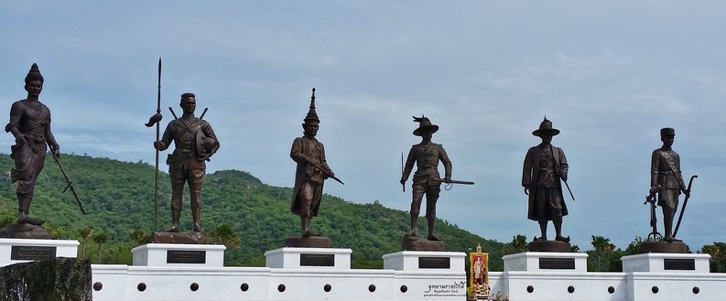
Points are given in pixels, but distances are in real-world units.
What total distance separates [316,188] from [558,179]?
374 inches

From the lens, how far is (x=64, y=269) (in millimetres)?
18430

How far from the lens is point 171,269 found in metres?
31.9

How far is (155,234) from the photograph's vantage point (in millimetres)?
33140

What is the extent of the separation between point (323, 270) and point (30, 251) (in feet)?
31.3

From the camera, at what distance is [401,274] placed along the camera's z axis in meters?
35.0

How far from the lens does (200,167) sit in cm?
3375

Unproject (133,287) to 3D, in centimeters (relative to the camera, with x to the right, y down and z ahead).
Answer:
(-728, 436, 3137)

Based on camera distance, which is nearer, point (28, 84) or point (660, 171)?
point (28, 84)

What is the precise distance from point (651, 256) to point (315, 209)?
42.9 ft

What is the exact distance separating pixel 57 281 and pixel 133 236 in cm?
6023

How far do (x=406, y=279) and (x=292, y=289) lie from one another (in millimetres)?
4262

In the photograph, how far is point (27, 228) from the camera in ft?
103

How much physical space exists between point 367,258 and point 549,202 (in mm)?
37259

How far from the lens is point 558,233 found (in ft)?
125

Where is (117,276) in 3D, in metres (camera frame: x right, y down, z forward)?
(-7.70, 3.97, 31.05)

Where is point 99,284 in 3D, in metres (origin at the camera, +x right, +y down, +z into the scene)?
(-8.15, 4.13, 30.59)

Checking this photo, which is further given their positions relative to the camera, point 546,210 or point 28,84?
point 546,210

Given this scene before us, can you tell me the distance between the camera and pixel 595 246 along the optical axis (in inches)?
2784

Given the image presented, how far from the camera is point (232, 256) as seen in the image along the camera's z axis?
76.1m

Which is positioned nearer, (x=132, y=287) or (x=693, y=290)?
(x=132, y=287)
